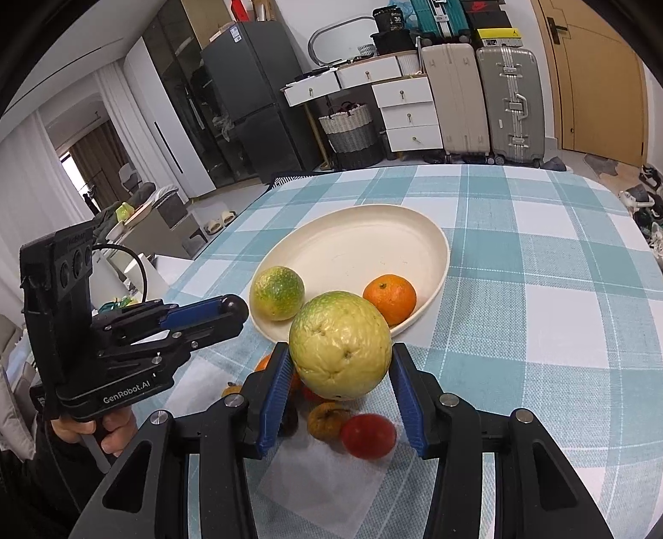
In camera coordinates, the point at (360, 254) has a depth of 12.1 inches.
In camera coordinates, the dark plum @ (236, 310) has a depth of 7.1 inches.
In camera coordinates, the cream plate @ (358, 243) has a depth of 12.7 inches.
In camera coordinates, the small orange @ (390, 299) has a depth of 7.8 inches.
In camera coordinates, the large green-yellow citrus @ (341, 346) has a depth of 3.9 inches.
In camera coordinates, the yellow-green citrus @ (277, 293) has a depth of 9.1 inches.
